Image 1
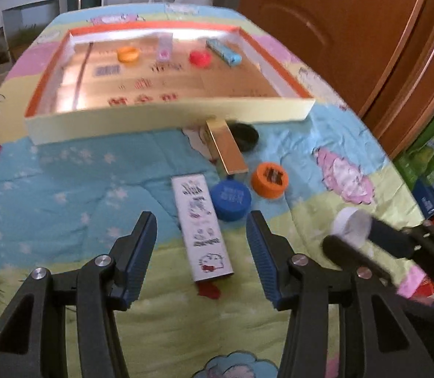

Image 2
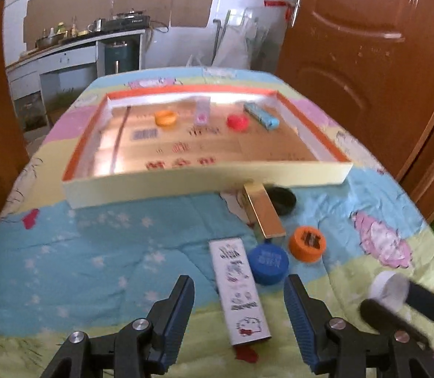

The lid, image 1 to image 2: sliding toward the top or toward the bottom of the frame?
toward the bottom
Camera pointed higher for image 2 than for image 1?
yes
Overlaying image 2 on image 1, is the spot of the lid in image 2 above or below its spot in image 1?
below
